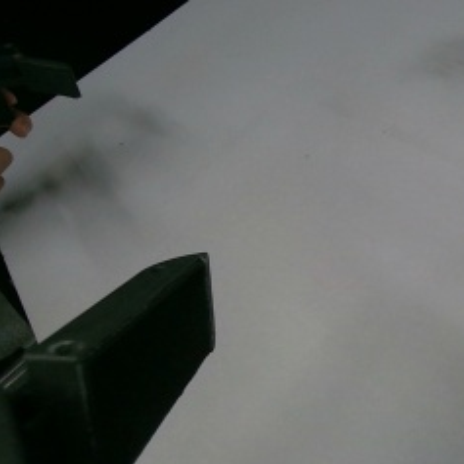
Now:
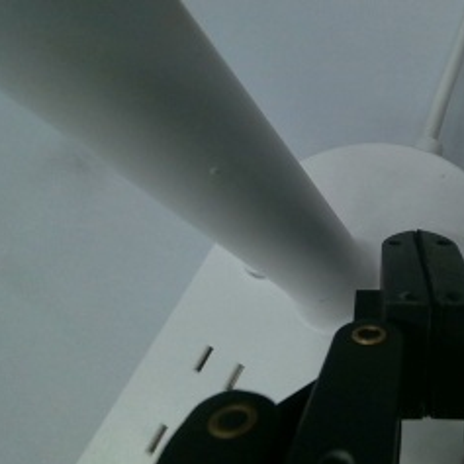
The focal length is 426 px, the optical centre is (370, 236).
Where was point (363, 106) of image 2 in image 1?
out of view
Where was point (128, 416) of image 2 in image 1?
out of view
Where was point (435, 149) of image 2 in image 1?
out of view
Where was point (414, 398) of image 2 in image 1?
out of view
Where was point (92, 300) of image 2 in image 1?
out of view
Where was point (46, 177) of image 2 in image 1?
[411, 76]
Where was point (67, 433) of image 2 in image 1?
out of view
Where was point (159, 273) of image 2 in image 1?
out of view
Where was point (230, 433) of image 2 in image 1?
on the gripper
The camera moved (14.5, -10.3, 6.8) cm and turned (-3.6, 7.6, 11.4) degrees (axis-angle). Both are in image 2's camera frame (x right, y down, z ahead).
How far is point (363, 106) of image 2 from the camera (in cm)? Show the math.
In image 1: out of view, so can't triangulate
Depth ≈ 18.5 cm
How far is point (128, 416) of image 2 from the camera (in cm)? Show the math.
In image 1: out of view, so can't triangulate
Depth ≈ 12.3 cm
